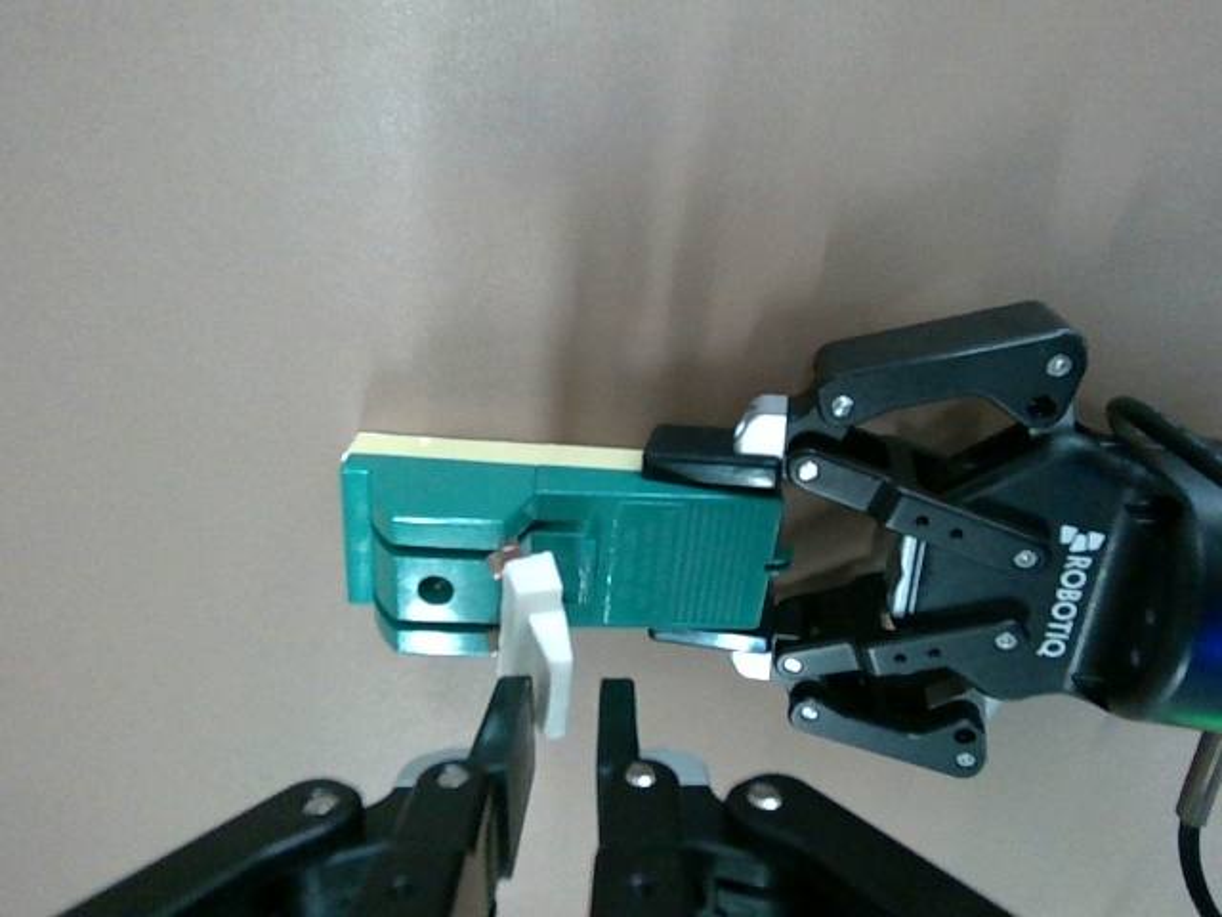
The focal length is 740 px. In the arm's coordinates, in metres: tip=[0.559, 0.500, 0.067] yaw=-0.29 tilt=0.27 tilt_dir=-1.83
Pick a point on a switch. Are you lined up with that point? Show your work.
Switch: pixel (535, 631)
Going straight down, the gripper lands at: (573, 615)
Gap right in the image: about -0.006 m
Gap up in the image: about 0.025 m (measured parallel to the ground, though from here the point appears below the landing spot)
Image right, in the arm's axes = (cos(yaw), sin(yaw)) = (cos(-0.29), sin(-0.29)) = (0.958, -0.286)
Image up, in the arm's axes = (-sin(yaw), cos(yaw)) = (0.286, 0.958)
Move = gap right * image right + gap up * image up = -0.006 * (0.958, -0.286) + 0.025 * (0.286, 0.958) = (0.001, 0.026) m
New position = tip + move = (0.559, 0.500) + (0.001, 0.026) = (0.560, 0.526) m
Distance to move = sqrt(0.001^2 + 0.026^2) = 0.026 m
Lined up (within 0.02 m)? 0.026 >= 0.02, so no
